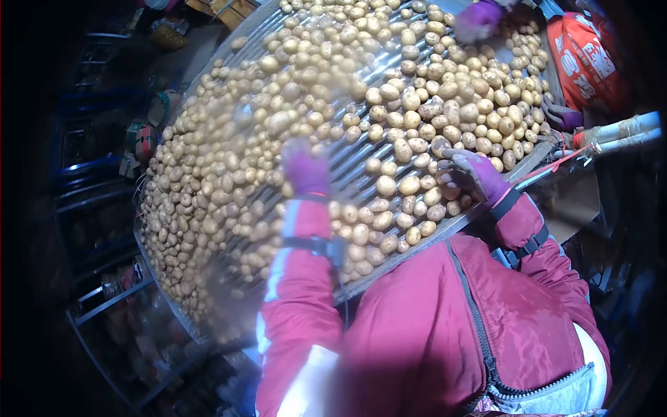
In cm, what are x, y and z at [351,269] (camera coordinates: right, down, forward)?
(1.7, 15.0, 56.3)

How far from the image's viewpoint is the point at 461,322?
16.8 cm

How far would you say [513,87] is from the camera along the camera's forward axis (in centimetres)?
34.8

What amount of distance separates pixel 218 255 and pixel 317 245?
53.5 centimetres

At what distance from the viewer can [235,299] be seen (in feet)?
2.352

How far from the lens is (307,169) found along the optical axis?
0.444 m

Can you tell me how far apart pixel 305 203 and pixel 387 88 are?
32.5cm

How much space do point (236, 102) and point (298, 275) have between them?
56.9 cm

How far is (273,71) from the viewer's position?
51.1cm

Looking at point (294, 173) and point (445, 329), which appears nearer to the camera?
point (445, 329)

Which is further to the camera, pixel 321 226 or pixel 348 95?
pixel 348 95

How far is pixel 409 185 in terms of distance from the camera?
0.474 m

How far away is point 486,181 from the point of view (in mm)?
314

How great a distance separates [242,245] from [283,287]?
1.408ft

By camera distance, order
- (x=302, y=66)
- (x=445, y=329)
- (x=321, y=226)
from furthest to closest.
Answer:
(x=302, y=66) → (x=321, y=226) → (x=445, y=329)

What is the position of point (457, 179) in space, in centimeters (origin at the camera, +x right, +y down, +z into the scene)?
(28.1, -8.6, 48.1)

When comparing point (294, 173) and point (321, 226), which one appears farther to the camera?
point (294, 173)

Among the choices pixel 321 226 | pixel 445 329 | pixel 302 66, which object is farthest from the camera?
pixel 302 66

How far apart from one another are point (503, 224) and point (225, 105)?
79.9 cm

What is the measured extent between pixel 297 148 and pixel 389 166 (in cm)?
21.6

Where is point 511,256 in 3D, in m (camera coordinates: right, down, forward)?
(0.298, 0.076, 0.292)

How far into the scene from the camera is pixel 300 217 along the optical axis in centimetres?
38.4

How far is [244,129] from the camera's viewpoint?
0.584 metres
